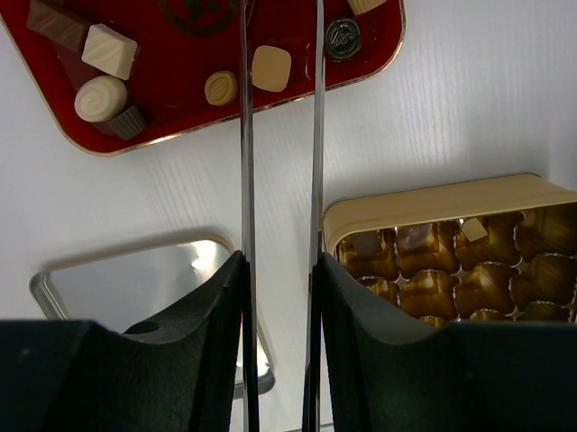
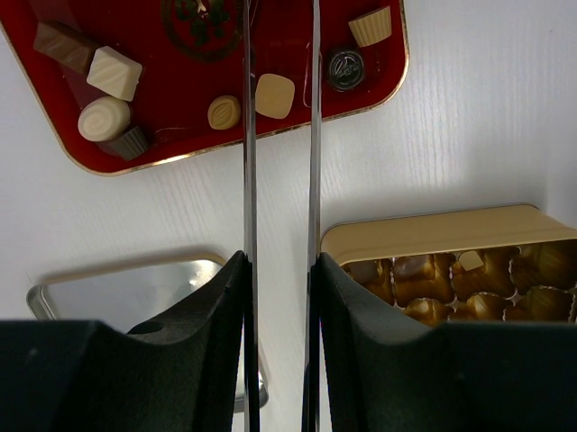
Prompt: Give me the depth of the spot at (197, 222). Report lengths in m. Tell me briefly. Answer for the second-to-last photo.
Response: I'd estimate 0.293 metres.

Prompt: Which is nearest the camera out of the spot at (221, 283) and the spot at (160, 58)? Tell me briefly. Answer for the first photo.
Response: Pretty sure it's the spot at (221, 283).

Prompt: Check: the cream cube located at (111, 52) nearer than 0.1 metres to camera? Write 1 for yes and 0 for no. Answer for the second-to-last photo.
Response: 0

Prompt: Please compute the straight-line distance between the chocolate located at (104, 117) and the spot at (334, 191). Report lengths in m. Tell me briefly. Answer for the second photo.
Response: My estimate is 0.172 metres.

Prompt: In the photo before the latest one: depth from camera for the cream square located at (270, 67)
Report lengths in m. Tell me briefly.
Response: Around 0.232 metres.

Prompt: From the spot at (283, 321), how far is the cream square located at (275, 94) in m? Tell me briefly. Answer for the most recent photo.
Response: 0.201 metres or so.

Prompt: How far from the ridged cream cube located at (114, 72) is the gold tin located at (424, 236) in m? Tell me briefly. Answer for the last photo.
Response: It comes to 0.235 metres.

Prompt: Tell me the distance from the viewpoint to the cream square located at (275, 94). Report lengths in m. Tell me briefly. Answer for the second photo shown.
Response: Around 0.234 metres.

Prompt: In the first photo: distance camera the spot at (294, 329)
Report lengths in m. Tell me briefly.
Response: About 0.340 metres from the camera.

